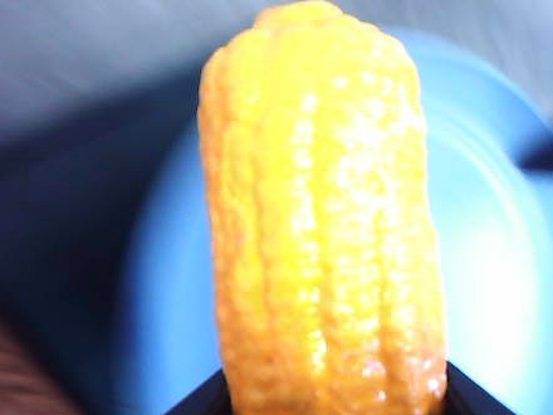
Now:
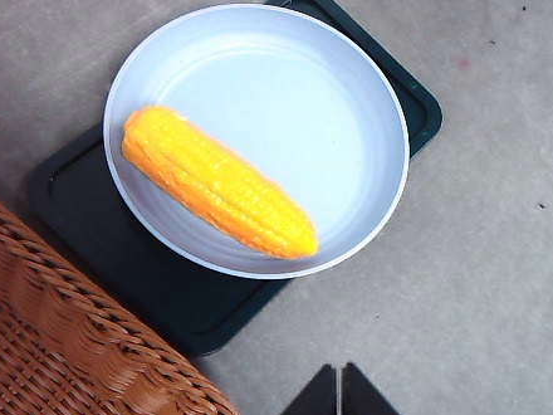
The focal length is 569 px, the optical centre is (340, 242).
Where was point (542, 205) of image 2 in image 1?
hidden
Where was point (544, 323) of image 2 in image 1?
out of view
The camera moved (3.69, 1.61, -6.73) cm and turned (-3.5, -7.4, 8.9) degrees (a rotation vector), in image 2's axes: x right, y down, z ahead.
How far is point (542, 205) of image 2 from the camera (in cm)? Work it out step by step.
In image 1: hidden, so can't triangulate
Estimated depth ≈ 45.9 cm
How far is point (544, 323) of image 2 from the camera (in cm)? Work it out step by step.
In image 1: out of view, so can't triangulate
Estimated depth ≈ 42.6 cm
